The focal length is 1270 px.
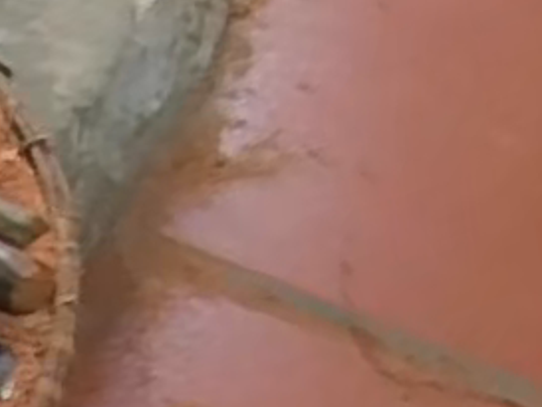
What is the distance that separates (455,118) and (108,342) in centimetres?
26.7

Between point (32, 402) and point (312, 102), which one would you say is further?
point (312, 102)

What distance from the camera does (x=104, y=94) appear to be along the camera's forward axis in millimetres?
668

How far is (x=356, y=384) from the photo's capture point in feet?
2.21

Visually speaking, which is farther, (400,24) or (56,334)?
(400,24)

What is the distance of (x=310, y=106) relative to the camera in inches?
31.54

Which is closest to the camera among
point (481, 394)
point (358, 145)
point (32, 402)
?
point (32, 402)

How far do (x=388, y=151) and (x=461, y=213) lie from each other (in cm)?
5.8

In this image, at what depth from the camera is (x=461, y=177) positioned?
2.549 ft

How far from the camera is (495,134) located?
0.79 metres

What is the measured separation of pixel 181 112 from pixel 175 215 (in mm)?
76

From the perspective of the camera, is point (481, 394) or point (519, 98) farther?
point (519, 98)

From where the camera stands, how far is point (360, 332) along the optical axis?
69.6 centimetres

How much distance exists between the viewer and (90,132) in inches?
26.35

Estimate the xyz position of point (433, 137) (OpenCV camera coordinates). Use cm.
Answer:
(10.0, -4.0, 78.9)

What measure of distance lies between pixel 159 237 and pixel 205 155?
2.56 inches

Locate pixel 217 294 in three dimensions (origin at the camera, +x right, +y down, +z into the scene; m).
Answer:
(-0.030, 0.051, 0.705)

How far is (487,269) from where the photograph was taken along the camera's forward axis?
0.75 meters

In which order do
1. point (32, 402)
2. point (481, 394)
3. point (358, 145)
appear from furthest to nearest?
point (358, 145), point (481, 394), point (32, 402)

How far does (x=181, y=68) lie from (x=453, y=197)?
0.601 feet

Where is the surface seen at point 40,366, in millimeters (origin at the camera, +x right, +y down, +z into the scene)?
(-96, 68, 523)

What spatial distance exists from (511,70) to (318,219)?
17.0 centimetres

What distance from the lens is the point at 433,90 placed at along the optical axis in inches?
31.72
